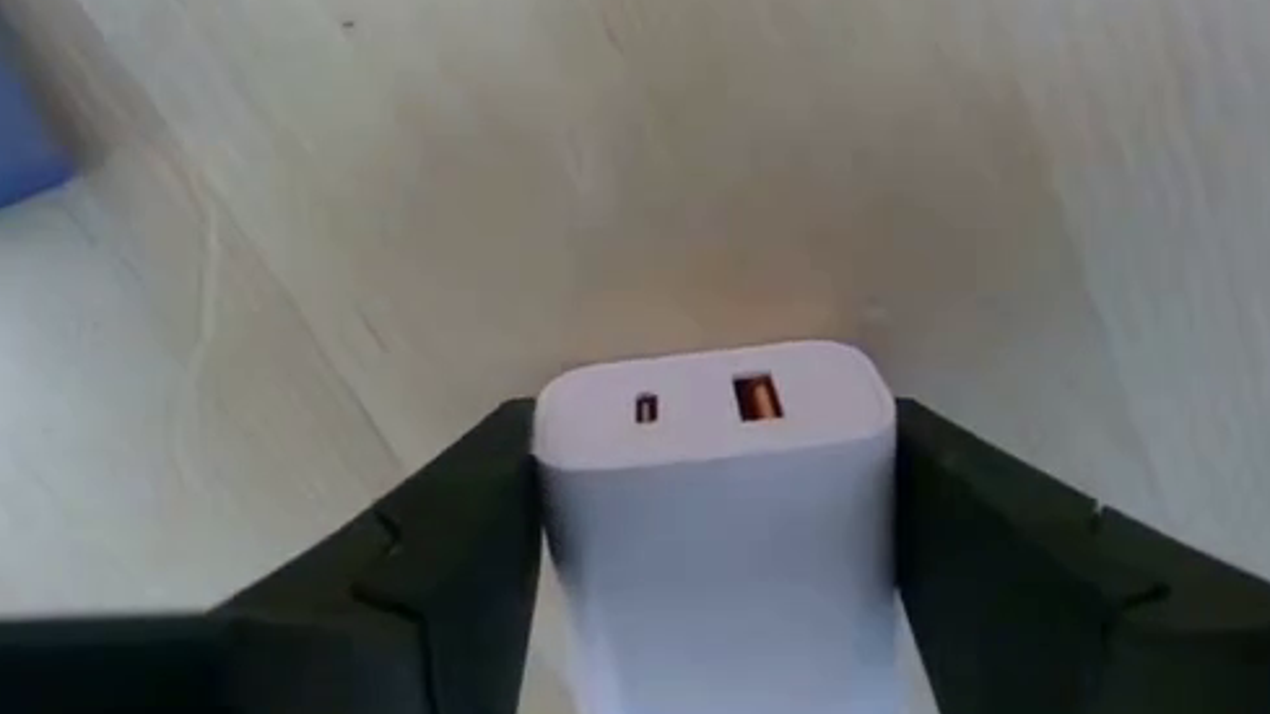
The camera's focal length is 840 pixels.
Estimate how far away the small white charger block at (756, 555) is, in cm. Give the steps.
Real size ≈ 3.6 cm
Endpoints: (558, 578), (891, 540)
Size in the image = sqrt((891 - 558)^2 + (578 - 540)^2) = 335 px
Distance = focal length * real size / size in the image = 840 * 3.6 / 335 = 9.0 cm
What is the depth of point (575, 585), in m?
0.092
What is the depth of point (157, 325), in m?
0.109
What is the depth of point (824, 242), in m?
0.107
